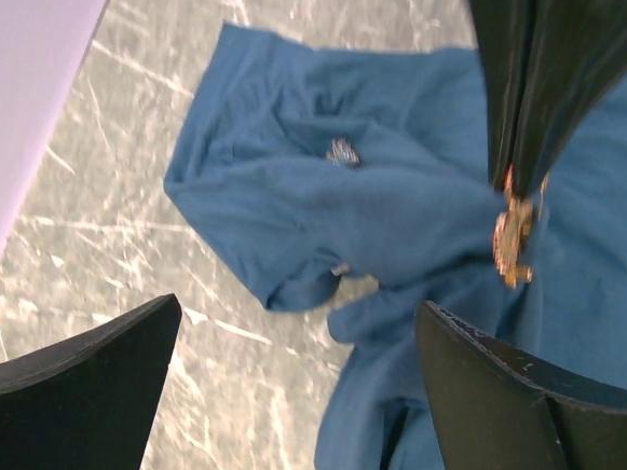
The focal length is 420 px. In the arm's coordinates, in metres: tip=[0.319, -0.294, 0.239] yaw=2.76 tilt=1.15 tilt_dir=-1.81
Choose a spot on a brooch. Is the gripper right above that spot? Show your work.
Brooch: pixel (510, 236)
Where the gripper would land: (385, 342)
Gap right in the picture ~ 0.074 m
Gap up in the picture ~ 0.025 m
Picture right, in the arm's axes = (cos(yaw), sin(yaw)) = (cos(2.76), sin(2.76)) = (-0.928, 0.372)
Picture up, in the arm's axes = (-sin(yaw), cos(yaw)) = (-0.372, -0.928)
Move = gap right * picture right + gap up * picture up = 0.074 * (-0.928, 0.372) + 0.025 * (-0.372, -0.928) = (-0.078, 0.004) m
New position = tip + move = (0.319, -0.294) + (-0.078, 0.004) = (0.241, -0.290) m
Length of the move = sqrt((-0.078)**2 + 0.004**2) = 0.078 m
Lined up (within 0.02 m)? 0.078 >= 0.02, so no
